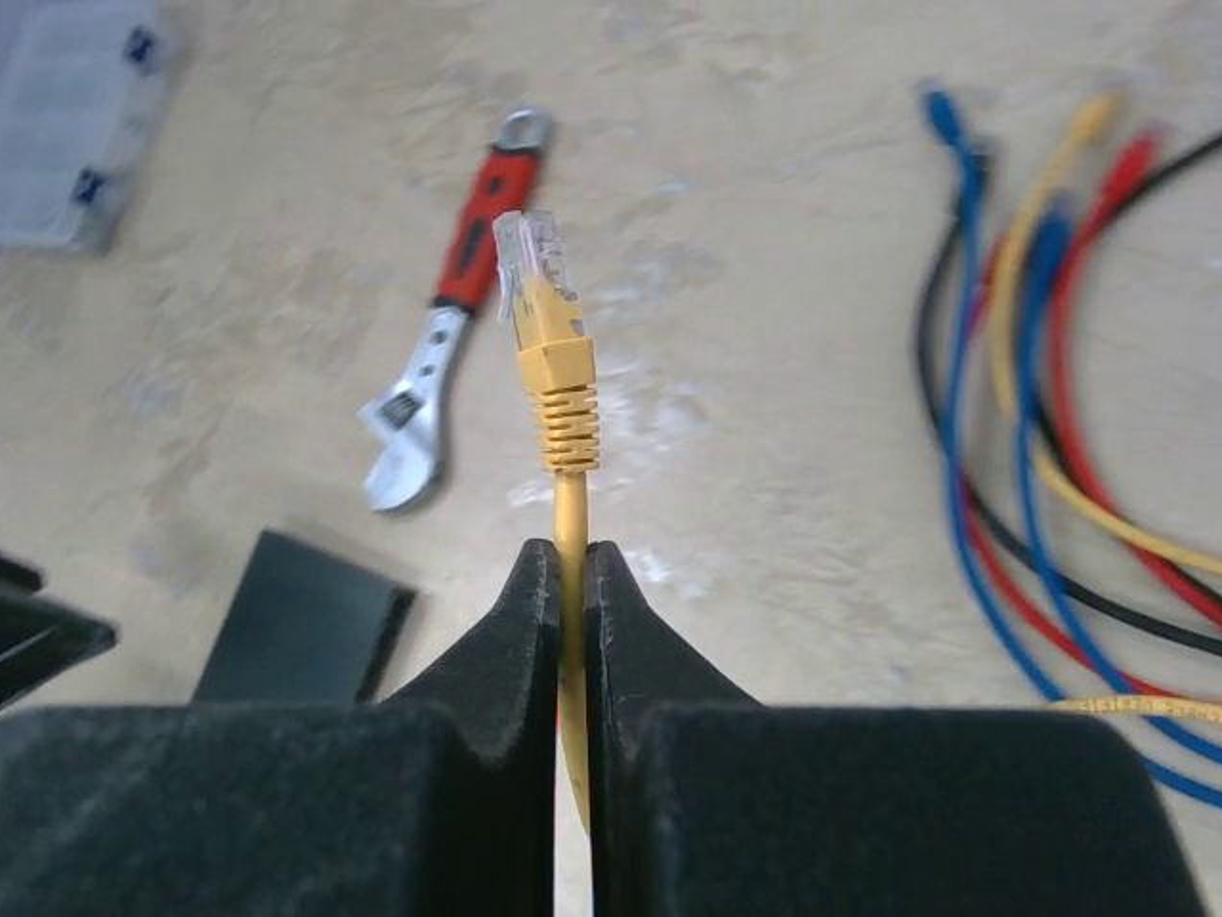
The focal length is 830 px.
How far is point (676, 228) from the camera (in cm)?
45.5
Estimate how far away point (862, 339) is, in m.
0.403
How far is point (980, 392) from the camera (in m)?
0.377
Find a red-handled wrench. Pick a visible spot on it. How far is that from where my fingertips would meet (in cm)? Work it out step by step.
Where the fingertips would meet: pixel (571, 617), depth ≈ 14.8 cm
Red-handled wrench: pixel (401, 415), depth ≈ 47.4 cm
Forward = object depth - fingertip depth = 47.4 - 14.8 = 32.6 cm
Right of the fingertips ≈ -10.1 cm
Down from the fingertips ≈ -5.7 cm
Total distance = √(forward² + right² + down²) = √(32.6² + (-10.1)² + (-5.7)²) = 34.6 cm
